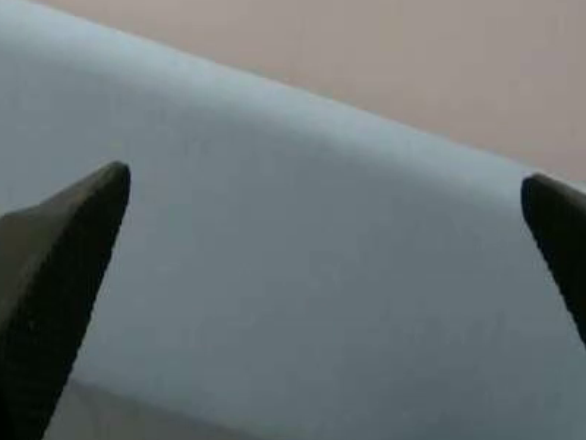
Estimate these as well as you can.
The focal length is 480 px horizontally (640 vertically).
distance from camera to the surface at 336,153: 26.0in
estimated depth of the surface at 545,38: 30.4in
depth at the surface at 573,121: 31.8in
